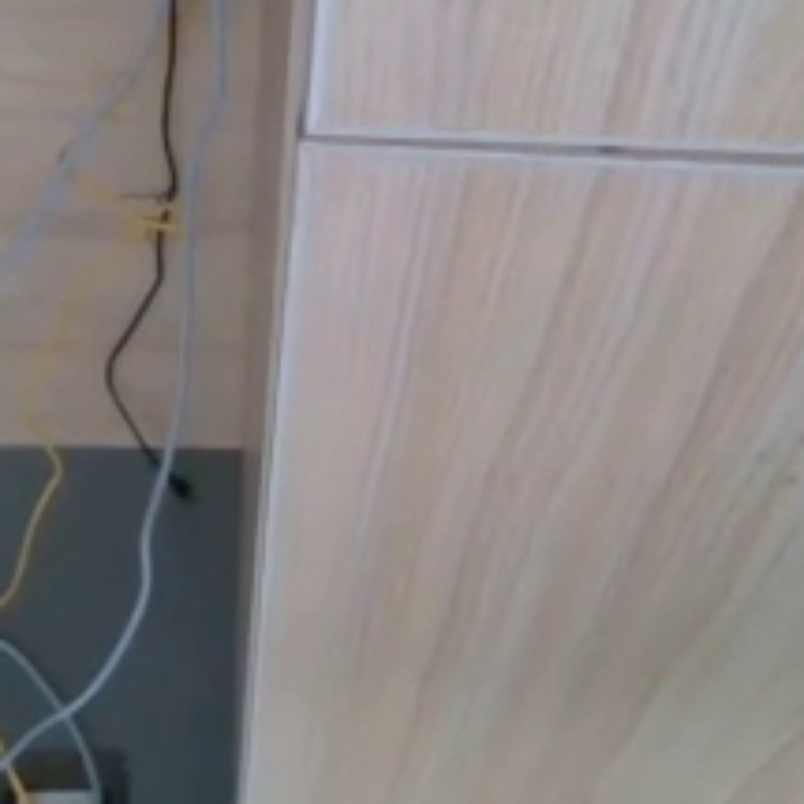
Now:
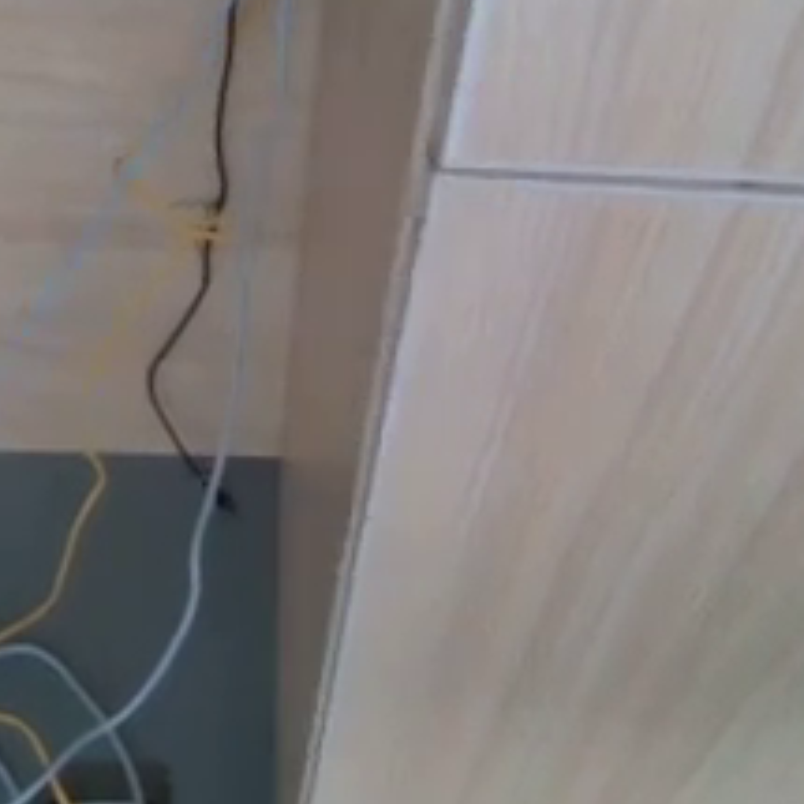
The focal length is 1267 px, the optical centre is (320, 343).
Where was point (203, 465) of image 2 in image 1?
[158, 456]
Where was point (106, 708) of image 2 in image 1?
[63, 696]
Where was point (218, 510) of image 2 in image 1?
[173, 500]
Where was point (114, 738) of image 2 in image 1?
[70, 726]
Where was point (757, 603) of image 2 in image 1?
[666, 574]
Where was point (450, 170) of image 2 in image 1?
[313, 136]
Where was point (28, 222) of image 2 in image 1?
out of view
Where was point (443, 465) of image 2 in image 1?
[340, 437]
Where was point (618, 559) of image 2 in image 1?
[524, 530]
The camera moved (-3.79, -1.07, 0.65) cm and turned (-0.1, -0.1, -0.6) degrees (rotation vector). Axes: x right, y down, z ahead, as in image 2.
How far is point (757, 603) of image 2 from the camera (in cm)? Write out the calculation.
Same point in image 1: (666, 574)
Lens distortion: small
With the camera's turn undone = (666, 574) rotated by (0.1, 0.1, 0.6) degrees = (666, 575)
Parallax in x = 666 − 757 = -91 px
Pixels from centre = 666 − 320 = 346 px
Depth = (focal length × move right − pixels from centre × move ahead) / parallax = (1267 × (-3.79) − 346 × 0.65) / (-91) = (-4801.93 − 224.9) / (-91) = -5026.83 / (-91) = 55.2 cm
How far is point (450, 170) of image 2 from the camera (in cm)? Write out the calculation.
Same point in image 1: (313, 136)
Lens distortion: small
With the camera's turn undone = (313, 136) rotated by (0.1, 0.1, 0.6) degrees = (317, 134)
Parallax in x = 317 − 450 = -133 px
Pixels from centre = 317 − 320 = -3 px
Depth = (focal length × move right − pixels from centre × move ahead) / parallax = (1267 × (-3.79) − (-3) × 0.65) / (-133) = (-4801.93 − (-1.95)) / (-133) = -4799.98 / (-133) = 36.1 cm
